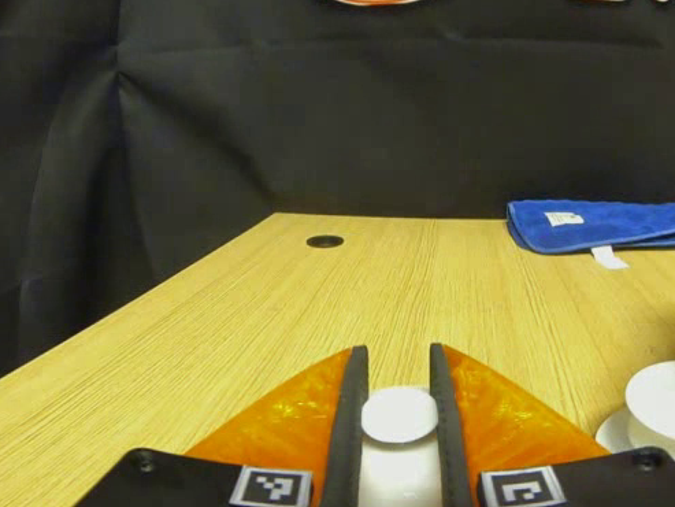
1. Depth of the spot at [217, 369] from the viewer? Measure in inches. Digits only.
13.3
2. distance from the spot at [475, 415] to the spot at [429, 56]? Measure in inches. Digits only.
24.8
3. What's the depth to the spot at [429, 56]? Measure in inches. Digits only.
23.4
